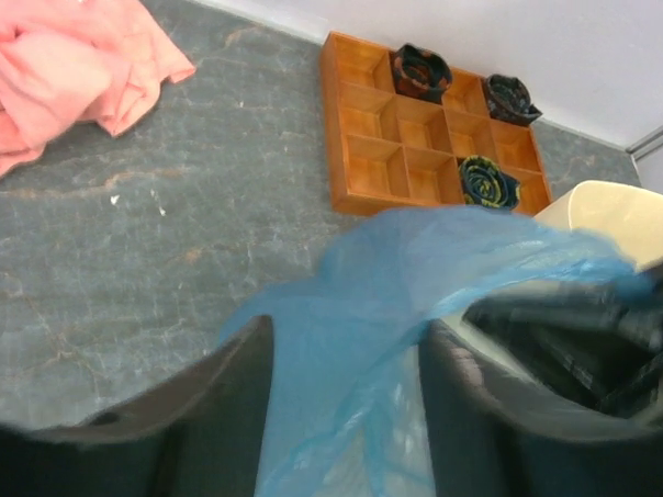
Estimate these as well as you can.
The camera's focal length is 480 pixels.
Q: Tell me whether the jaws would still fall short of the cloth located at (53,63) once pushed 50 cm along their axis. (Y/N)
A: N.
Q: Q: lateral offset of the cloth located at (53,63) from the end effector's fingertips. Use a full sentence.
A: For the fingers to line up with the cloth located at (53,63), the hand should shift 25.6 cm left.
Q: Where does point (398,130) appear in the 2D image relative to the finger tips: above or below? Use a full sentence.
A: Point (398,130) appears above the finger tips in the 2D image.
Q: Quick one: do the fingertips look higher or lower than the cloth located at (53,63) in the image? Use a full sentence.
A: In the image, the fingertips appear lower than the cloth located at (53,63).
